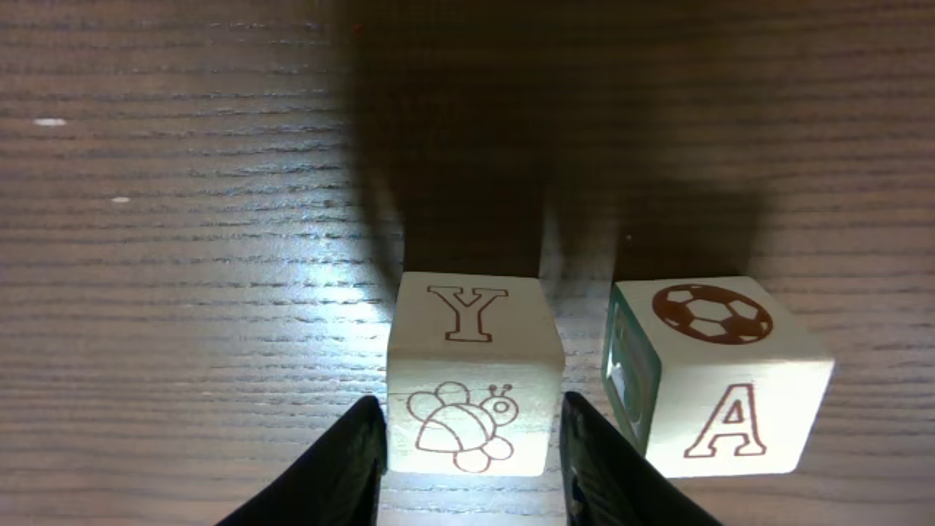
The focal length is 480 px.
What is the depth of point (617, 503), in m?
0.061
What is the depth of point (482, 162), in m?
0.096
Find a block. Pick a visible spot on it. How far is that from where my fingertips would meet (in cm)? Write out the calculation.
Where the fingertips would meet: at (462, 435), depth: about 9.5 cm
Block: at (475, 357), depth: about 8.0 cm
Forward = object depth - fingertip depth = 8.0 - 9.5 = -1.5 cm
Right of the fingertips: about 0.2 cm
Down from the fingertips: about -1.9 cm
Total distance = sqrt(forward^2 + right^2 + down^2) = sqrt((-1.5)^2 + 0.2^2 + (-1.9)^2) = 2.4 cm
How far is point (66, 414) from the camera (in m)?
0.123
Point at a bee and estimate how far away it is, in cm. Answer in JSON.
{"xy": [462, 424], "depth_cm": 8.5}
